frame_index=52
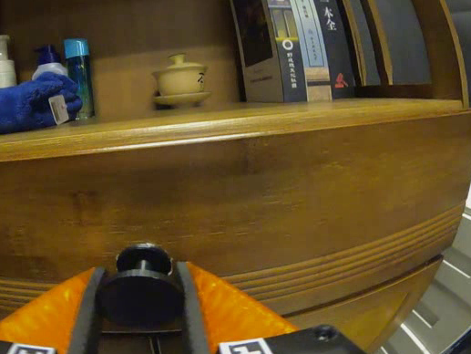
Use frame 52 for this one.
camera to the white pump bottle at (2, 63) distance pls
About 34.9 centimeters.
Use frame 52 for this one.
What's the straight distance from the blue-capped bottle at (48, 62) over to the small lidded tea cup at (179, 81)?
About 22.3 centimeters.
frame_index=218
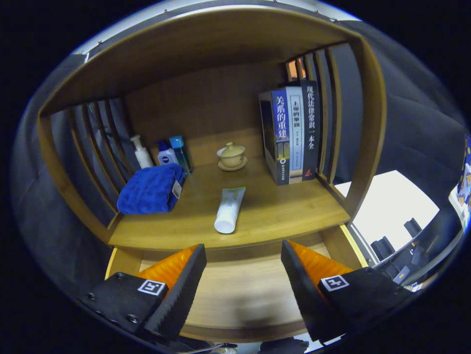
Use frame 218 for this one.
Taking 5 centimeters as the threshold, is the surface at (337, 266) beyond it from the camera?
Yes.
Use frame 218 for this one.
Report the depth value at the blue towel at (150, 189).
About 36.3 centimeters.
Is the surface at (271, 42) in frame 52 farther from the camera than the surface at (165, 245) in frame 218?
Yes.
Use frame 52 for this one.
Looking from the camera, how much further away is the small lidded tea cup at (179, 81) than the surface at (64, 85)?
About 8.0 centimeters.
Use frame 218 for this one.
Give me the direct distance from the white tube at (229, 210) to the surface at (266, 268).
About 19.2 centimeters.
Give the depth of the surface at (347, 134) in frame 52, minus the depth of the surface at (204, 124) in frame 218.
-32.4 centimeters.
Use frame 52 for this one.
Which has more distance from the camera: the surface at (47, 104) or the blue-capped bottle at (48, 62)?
The blue-capped bottle at (48, 62).
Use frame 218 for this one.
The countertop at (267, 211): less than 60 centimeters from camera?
Yes.
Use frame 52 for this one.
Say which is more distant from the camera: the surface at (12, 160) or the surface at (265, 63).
The surface at (265, 63).
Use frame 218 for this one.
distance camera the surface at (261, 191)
About 38.1 centimeters.
